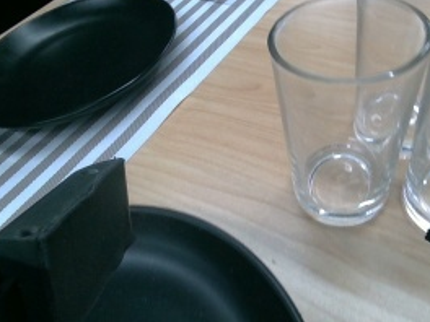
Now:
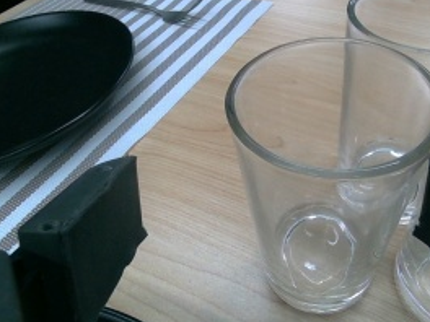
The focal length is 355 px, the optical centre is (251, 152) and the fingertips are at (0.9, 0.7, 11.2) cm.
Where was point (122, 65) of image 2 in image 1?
[167, 37]
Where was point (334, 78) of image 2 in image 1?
[351, 42]
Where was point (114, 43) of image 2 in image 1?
[159, 18]
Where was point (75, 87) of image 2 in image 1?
[127, 57]
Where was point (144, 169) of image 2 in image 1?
[189, 122]
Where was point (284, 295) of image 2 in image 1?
[312, 213]
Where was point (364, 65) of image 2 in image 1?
[372, 20]
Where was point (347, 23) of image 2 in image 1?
out of view
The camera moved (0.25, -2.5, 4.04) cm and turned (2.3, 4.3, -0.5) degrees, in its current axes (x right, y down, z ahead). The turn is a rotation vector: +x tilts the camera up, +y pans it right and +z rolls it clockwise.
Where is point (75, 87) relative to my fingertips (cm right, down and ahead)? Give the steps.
Same point in image 1: (127, 57)
Lens distortion: small
Without the rotation = (127, 57) rotated by (-2.3, -4.3, 0.5) degrees = (98, 68)
Shift in x = 98 - 75 = 23 px
Pixels from centre = 98 - 251 = -153 px
Depth = (focal length * move right - pixels from centre * move ahead) / shift = (355 * 0.25 - (-153) * 4.04) / 23 = (88.75 - (-618.12)) / 23 = 706.87 / 23 = 30.7 cm
Right of the camera = (x - centre x) * depth / focal length = (75 - 251) * 30.7 / 355 = -15.2 cm
Down from the camera = (y - centre y) * depth / focal length = (87 - 152) * 30.7 / 355 = -5.6 cm
Offset = (right, down, depth) - fingertips = (-15.2, -5.6, 30.7) - (0.9, 0.7, 11.2) = (-16.1, -6.3, 19.5) cm
Between the fingers? no
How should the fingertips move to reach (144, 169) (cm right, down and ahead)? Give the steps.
Same point in image 1: (189, 122)
Lens distortion: small
Without the rotation = (189, 122) rotated by (-2.3, -4.3, 0.5) degrees = (162, 135)
Shift in y = 135 - 169 = -34 px
Pixels from centre = 135 - 152 = -17 px
Depth = (focal length * move down - pixels from centre * move ahead) / shift = (355 * (-2.5) - (-17) * 4.04) / (-34) = (-887.5 - (-68.68)) / (-34) = -818.82 / (-34) = 24.1 cm
Right of the camera = (x - centre x) * depth / focal length = (144 - 251) * 24.1 / 355 = -7.3 cm
Down from the camera = (y - centre y) * depth / focal length = (169 - 152) * 24.1 / 355 = 1.2 cm
Offset = (right, down, depth) - fingertips = (-7.3, 1.2, 24.1) - (0.9, 0.7, 11.2) = (-8.2, 0.5, 12.9) cm
Between the fingers? no
